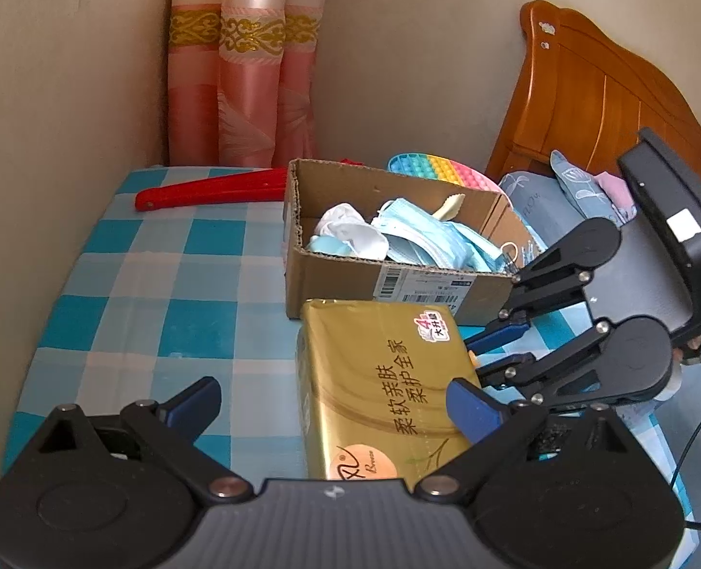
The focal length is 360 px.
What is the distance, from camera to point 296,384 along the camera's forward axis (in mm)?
233

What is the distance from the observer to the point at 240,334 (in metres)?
0.254

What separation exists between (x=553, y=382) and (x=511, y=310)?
0.212 ft

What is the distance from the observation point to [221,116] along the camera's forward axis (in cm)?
47.1

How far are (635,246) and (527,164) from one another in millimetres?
1042

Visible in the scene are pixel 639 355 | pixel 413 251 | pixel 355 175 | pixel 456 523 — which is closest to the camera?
pixel 456 523

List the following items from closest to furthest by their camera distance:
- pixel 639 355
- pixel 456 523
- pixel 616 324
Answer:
1. pixel 456 523
2. pixel 639 355
3. pixel 616 324

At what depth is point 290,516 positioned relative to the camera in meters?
0.051

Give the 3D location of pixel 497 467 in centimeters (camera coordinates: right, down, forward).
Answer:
(3.2, 3.8, 6.4)

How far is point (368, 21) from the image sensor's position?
85.2cm

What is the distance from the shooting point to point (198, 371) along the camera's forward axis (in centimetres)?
22.3

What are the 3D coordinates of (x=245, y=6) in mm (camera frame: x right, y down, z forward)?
(-128, -355, 341)

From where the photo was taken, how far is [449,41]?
91.5 centimetres

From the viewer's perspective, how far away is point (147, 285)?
26.8cm

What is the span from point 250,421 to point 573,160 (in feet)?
4.295

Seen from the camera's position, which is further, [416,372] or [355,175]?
[355,175]

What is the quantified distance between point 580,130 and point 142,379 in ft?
4.454

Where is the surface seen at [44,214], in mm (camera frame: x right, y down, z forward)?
(-244, -59, 206)

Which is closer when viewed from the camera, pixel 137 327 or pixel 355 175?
pixel 137 327

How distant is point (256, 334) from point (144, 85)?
401mm

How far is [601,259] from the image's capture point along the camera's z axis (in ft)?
0.607

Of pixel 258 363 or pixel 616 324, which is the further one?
pixel 258 363

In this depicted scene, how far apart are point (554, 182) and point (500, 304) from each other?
1023 millimetres
